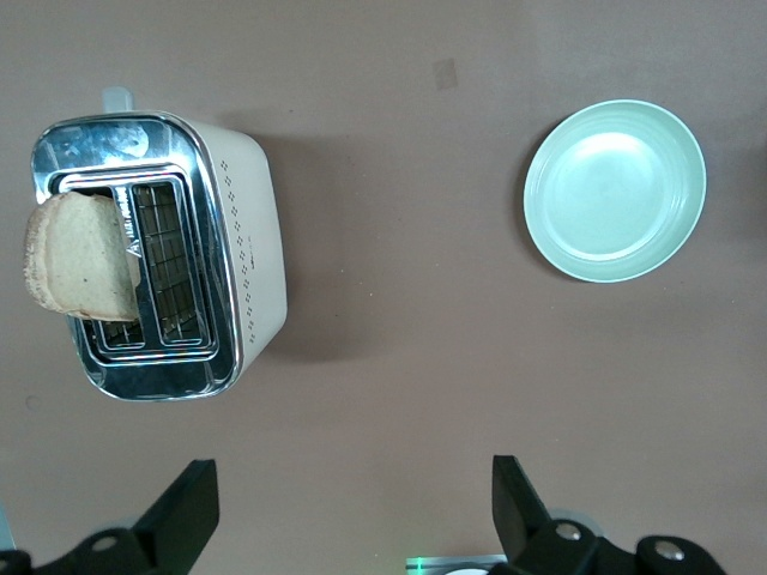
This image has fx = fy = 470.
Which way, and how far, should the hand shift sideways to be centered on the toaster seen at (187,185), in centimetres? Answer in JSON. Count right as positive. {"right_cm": -15.1}
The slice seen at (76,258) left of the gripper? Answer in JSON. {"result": true}
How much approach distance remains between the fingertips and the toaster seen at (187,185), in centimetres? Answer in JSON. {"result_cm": 21.9}
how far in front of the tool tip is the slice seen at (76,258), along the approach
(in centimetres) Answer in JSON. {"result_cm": 20.4}
